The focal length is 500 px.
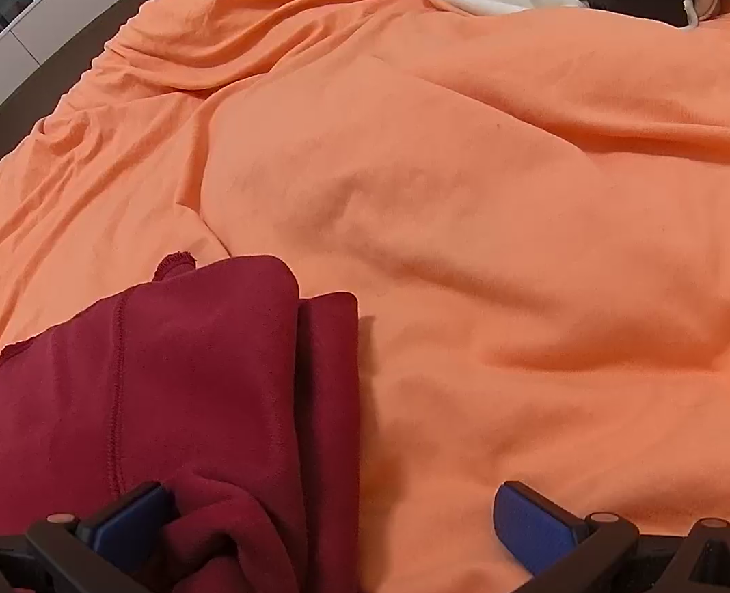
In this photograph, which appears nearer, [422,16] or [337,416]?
[337,416]

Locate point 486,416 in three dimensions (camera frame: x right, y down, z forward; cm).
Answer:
(4.2, 4.0, 16.7)

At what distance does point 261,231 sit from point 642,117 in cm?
20.9

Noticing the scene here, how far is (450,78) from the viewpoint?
0.242 meters

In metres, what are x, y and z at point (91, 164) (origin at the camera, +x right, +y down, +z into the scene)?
(-0.401, -0.210, 0.665)

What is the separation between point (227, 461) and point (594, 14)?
0.284 metres

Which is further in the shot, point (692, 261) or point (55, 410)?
point (55, 410)

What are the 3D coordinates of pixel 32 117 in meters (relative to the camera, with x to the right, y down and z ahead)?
(-1.224, -0.729, 1.532)

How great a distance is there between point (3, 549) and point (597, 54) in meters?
0.287

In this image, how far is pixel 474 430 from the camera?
0.165m

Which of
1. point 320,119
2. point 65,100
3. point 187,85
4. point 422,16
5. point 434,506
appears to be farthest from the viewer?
point 65,100

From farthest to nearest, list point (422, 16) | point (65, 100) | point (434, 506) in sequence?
point (65, 100), point (422, 16), point (434, 506)

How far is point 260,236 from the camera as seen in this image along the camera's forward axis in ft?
0.934

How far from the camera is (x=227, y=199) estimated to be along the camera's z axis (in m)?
0.315

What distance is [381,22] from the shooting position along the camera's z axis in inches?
16.85

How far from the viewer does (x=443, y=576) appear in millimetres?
132

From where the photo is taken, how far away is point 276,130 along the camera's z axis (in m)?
0.312

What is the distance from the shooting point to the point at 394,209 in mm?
230

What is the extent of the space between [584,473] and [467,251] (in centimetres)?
9.9

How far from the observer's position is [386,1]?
0.513 metres

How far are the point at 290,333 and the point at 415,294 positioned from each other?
6.5 centimetres

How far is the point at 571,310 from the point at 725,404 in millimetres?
64
